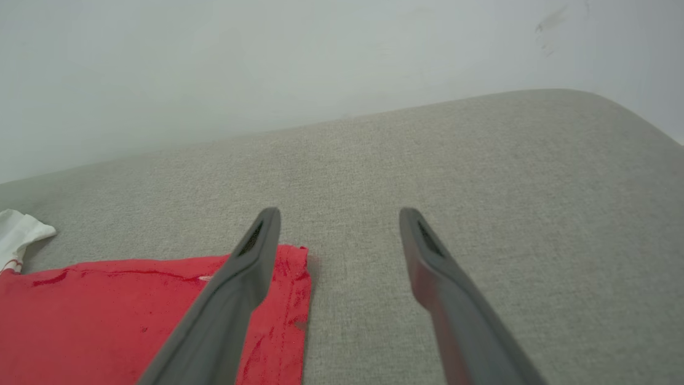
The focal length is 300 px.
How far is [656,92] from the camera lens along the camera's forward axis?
55.0cm

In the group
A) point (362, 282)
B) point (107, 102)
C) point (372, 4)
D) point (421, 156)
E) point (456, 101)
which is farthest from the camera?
point (107, 102)

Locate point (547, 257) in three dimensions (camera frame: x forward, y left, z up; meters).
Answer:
(0.194, -0.134, -0.042)

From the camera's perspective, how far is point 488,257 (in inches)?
7.84

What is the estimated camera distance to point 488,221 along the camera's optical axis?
221 millimetres

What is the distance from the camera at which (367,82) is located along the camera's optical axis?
53.4cm

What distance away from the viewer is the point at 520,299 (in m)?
0.177

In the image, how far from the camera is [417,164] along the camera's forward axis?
0.283 metres

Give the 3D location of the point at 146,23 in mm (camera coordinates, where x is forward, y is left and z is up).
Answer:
(460, 310, 268)

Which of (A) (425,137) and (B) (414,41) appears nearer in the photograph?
(A) (425,137)

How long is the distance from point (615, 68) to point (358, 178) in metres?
0.568

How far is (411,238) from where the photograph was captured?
0.298 ft

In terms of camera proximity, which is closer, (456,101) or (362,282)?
(362,282)

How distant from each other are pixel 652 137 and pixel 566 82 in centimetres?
31.2

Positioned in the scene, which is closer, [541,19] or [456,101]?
[456,101]

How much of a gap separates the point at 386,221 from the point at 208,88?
45.5 centimetres

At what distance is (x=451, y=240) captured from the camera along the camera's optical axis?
0.698ft

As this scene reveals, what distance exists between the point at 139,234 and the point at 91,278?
0.167 feet

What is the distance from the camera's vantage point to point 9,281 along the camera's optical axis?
0.238 meters

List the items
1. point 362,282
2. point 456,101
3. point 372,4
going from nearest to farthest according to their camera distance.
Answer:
point 362,282
point 456,101
point 372,4

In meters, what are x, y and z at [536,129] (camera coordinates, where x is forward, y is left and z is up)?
(0.302, -0.195, 0.063)

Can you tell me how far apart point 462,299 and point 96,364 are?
0.766ft

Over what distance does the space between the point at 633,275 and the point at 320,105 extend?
0.488 m
